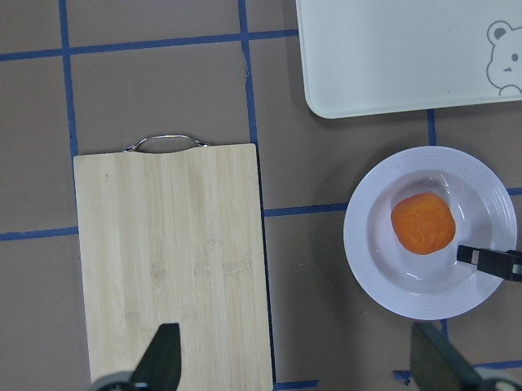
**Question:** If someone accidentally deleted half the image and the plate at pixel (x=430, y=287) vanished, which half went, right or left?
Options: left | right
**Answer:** right

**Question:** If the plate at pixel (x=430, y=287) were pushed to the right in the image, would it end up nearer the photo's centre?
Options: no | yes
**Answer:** no

